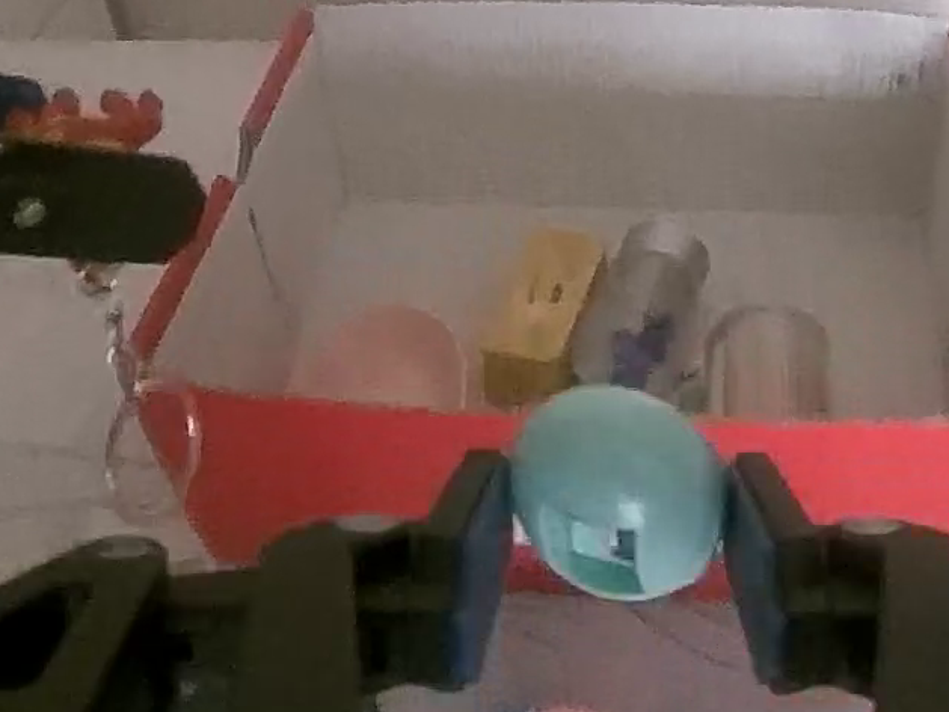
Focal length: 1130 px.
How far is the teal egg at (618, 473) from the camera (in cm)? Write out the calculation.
Actual size ≈ 2.7 cm
Endpoints: (618, 386), (618, 599)
Apparent size = 599 - 386 = 213 px
Depth = focal length × actual size / apparent size = 1130 × 2.7 / 213 = 14.3 cm
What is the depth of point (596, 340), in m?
0.439
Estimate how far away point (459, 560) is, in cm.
10.4
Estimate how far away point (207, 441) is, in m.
0.323
